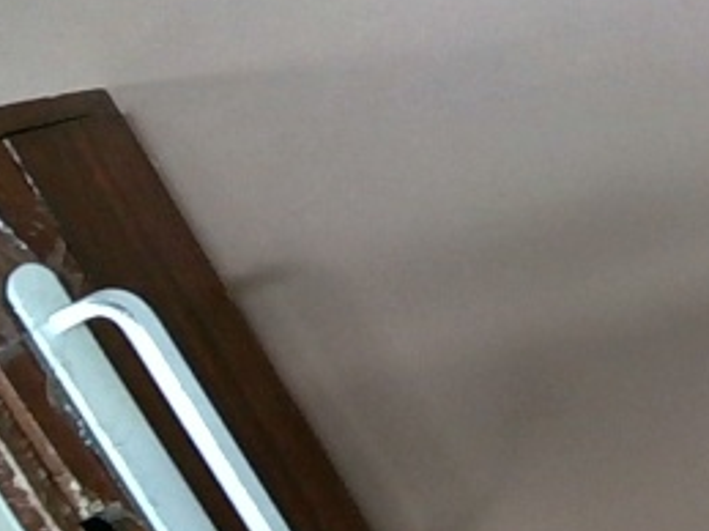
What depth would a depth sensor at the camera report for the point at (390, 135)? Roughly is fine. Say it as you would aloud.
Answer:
fifty-five centimetres
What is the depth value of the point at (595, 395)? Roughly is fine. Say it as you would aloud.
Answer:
fifty-seven centimetres
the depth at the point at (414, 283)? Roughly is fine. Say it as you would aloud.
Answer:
fifty-eight centimetres
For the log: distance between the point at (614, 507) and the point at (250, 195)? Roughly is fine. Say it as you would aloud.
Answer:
twenty-six centimetres
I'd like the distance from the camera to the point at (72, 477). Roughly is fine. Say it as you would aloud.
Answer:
forty-two centimetres
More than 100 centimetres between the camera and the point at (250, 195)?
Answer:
no
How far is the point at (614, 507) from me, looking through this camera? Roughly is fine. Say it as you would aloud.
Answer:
fifty-nine centimetres
